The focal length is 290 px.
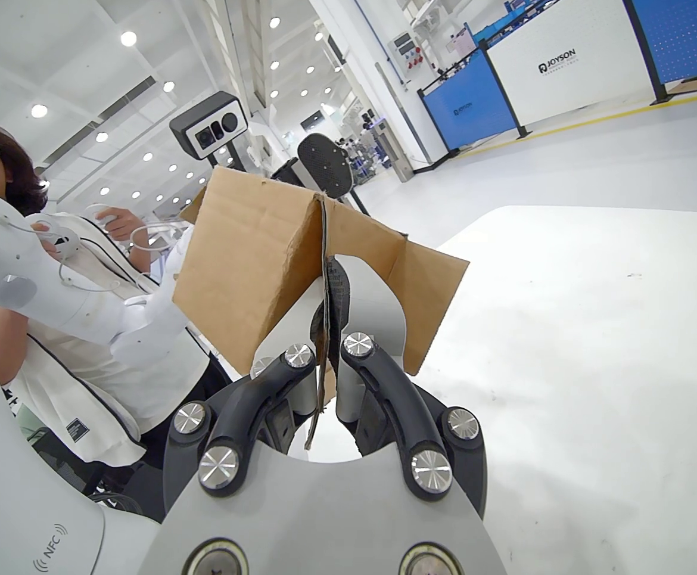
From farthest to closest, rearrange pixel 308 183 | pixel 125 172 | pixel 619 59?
pixel 125 172, pixel 619 59, pixel 308 183

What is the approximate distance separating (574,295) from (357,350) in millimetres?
393

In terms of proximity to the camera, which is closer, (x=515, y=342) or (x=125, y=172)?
(x=515, y=342)

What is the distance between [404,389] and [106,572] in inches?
12.95

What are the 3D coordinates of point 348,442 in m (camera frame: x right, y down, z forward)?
(-0.004, 0.209, 0.388)

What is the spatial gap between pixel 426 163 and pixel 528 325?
14.223 ft

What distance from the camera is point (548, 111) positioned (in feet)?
9.12

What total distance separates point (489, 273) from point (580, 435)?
11.79 inches

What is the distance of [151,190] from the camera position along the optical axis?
531.1 cm

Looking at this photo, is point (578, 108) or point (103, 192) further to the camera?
point (103, 192)

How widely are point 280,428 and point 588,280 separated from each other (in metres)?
0.43

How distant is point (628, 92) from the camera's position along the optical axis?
2177 millimetres

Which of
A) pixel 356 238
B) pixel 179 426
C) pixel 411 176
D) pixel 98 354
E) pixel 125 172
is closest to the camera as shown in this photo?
pixel 179 426

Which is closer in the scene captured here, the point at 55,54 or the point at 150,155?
the point at 55,54

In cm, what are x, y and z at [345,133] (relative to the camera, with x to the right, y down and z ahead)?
(-11.8, -279.6, 520.7)

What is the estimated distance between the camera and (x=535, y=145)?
9.064 feet

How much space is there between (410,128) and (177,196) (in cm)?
452.7

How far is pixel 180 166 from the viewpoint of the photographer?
17.541ft

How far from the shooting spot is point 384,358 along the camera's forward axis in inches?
3.28

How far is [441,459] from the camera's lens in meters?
0.06

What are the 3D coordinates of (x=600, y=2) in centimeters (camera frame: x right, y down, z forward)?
(193.1, -216.6, 192.0)

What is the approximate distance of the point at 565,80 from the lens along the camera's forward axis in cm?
249.0

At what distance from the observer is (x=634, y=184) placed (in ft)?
4.87
